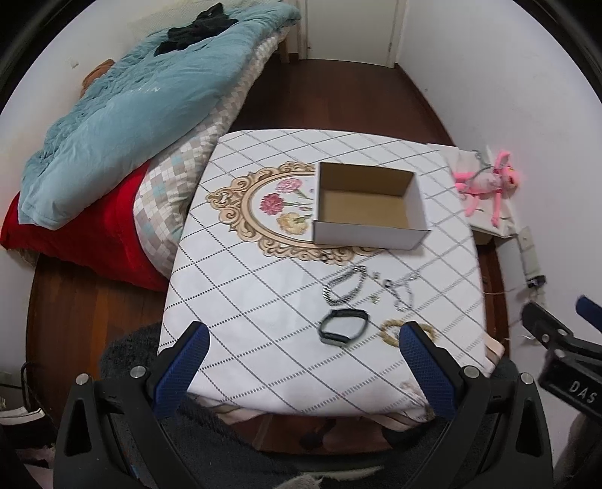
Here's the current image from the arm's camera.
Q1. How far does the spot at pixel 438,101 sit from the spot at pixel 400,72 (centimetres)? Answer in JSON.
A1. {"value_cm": 83.5}

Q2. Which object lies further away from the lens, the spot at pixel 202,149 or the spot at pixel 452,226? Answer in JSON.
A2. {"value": "spot at pixel 202,149"}

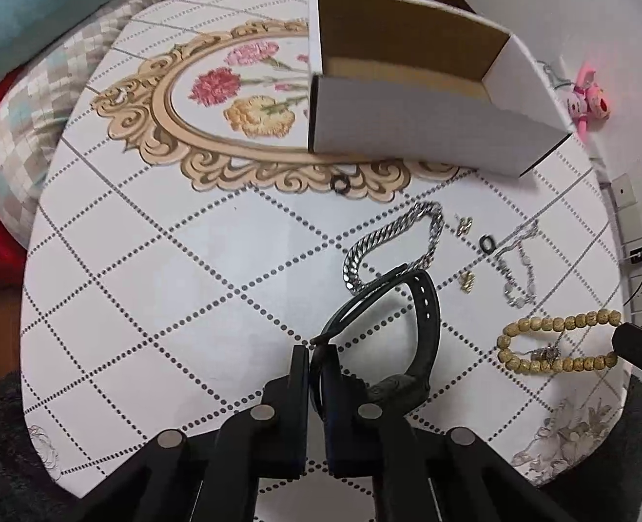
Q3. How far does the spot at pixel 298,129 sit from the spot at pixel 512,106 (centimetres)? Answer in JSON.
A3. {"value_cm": 18.6}

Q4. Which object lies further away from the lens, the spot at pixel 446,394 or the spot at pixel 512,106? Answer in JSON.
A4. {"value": "spot at pixel 512,106"}

